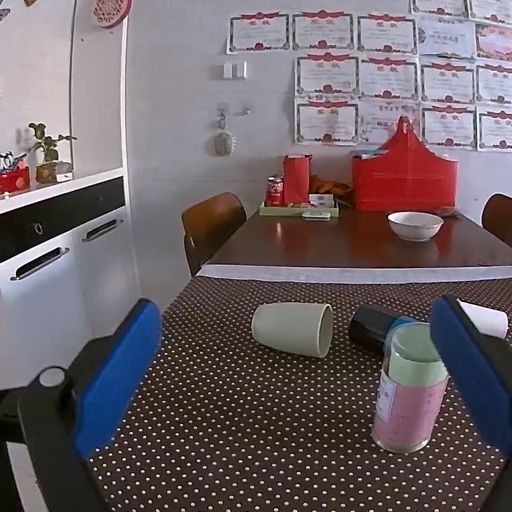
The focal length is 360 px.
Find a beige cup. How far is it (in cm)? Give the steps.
Position in the image: (295, 328)
Edge pixels: (290, 352), (293, 302)
Size in pixels = √((293 − 290)² + (352 − 302)²) = 50 px
Real size ≈ 7.3 cm
Depth = focal length × real size ÷ size in pixels = 360 × 7.3 ÷ 50 = 52.6 cm
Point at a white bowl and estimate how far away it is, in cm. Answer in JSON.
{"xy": [413, 226], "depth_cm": 102.2}
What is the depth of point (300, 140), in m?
1.612
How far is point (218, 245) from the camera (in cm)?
121.2
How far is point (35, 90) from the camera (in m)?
1.357
